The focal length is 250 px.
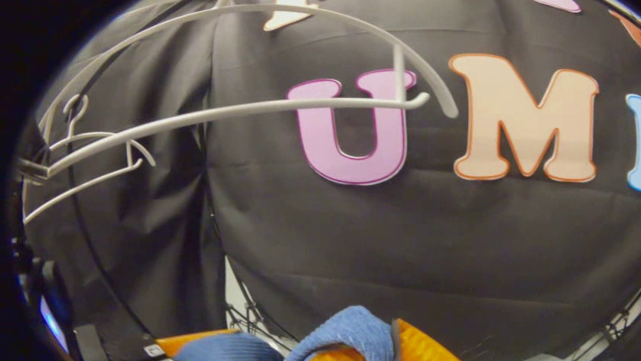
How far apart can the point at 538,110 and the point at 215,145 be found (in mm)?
843

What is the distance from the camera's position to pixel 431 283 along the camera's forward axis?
20.92 inches

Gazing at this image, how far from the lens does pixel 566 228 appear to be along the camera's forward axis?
331mm

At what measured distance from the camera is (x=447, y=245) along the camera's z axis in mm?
491

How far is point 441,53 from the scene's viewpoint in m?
0.405

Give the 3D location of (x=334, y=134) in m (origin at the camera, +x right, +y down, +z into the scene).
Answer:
(0.029, -0.124, 0.568)

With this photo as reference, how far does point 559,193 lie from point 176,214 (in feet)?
3.223

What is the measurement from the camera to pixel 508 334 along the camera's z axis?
17.36 inches

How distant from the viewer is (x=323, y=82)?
544 mm

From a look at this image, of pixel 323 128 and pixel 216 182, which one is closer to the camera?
pixel 323 128

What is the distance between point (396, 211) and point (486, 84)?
0.379 m

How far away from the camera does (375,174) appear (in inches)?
21.42

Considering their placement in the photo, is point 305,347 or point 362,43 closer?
point 305,347

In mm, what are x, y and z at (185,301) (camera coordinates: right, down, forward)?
(-517, 435, 674)

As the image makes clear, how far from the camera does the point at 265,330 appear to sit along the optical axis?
1.036 meters

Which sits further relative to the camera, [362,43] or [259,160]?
[259,160]

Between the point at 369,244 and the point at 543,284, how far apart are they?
0.496 metres
